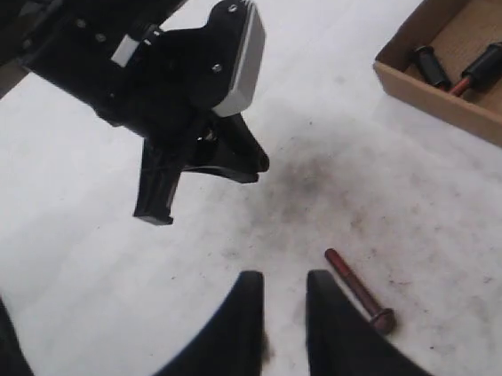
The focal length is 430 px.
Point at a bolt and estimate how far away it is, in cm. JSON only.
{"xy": [384, 321], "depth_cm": 29.2}
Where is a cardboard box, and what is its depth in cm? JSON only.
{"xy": [458, 21], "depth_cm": 40.4}
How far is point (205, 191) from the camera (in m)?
0.428
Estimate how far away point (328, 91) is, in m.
0.427
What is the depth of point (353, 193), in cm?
36.4
